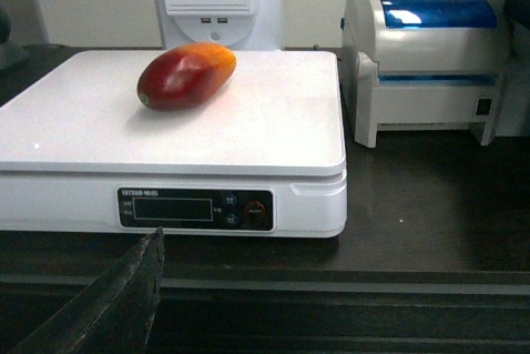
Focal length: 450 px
The mango at [186, 75] lies ahead of the gripper tips, along the gripper axis, by 317 millimetres.
Taken left-right from the claw, the mango at [186, 75] is located 119 millimetres left.
